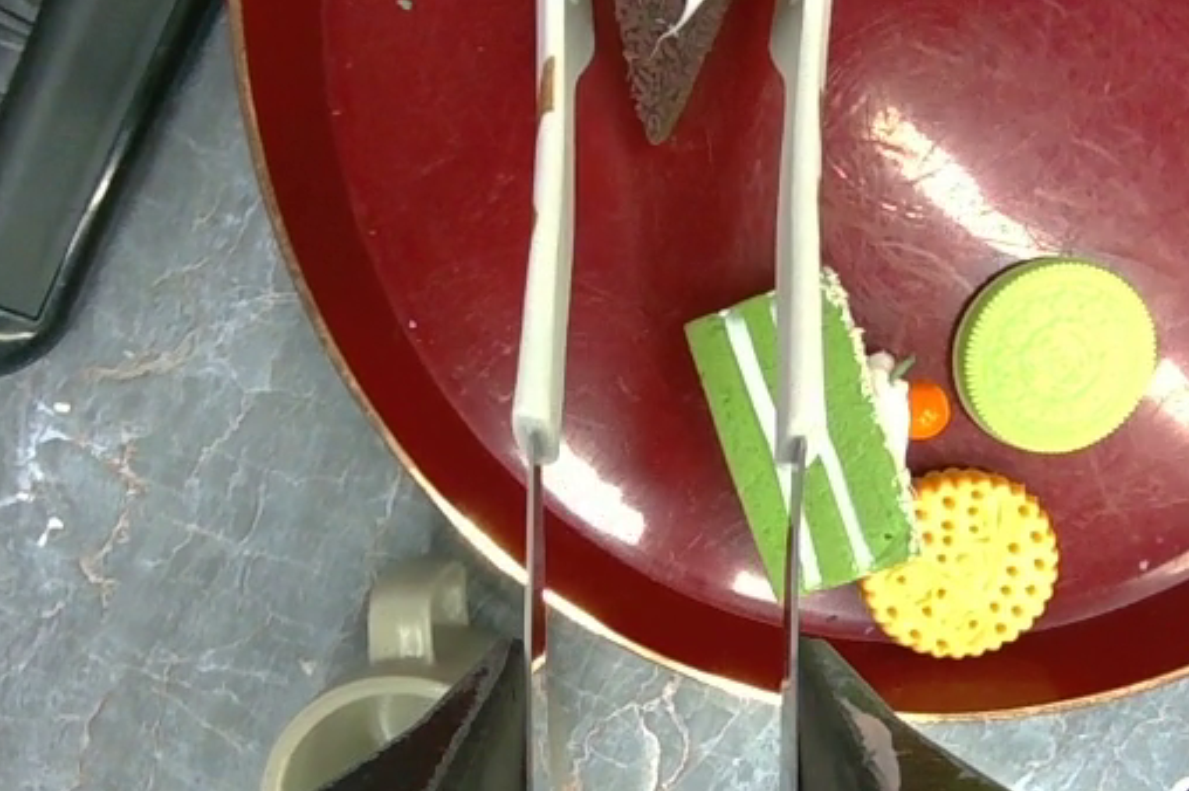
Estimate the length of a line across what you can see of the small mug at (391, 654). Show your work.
Actual size ≈ 6.1 cm
Edge pixels: (267, 762), (469, 587)
Size in the image = √((469 - 267)² + (762 - 587)²) = 267 px
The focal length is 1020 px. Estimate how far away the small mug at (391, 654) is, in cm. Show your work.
Distance from the camera = focal length · actual size / size in the image = 1020 · 6.1 / 267 = 23.3 cm
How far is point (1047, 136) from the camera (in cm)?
22.7
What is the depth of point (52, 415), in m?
0.25
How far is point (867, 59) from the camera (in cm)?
22.3
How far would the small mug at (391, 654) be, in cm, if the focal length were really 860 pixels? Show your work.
Distance from the camera = focal length · actual size / size in the image = 860 · 6.1 / 267 = 19.6 cm
